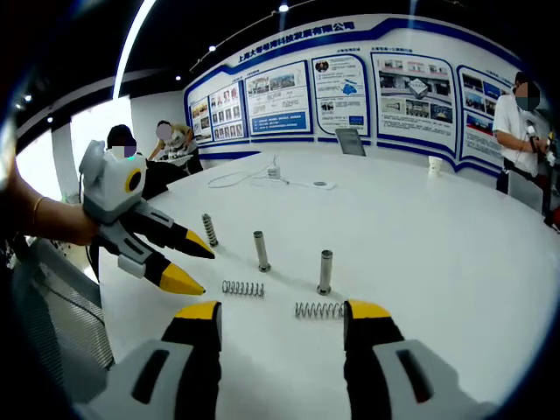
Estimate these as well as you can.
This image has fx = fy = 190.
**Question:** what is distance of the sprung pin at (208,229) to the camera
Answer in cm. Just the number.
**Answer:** 28.3

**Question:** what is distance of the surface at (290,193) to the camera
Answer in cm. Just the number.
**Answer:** 48.5

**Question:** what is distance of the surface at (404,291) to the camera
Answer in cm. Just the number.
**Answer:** 17.3

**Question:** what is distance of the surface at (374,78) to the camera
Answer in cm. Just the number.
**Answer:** 141.1

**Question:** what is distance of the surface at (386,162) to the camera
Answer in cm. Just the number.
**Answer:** 80.4

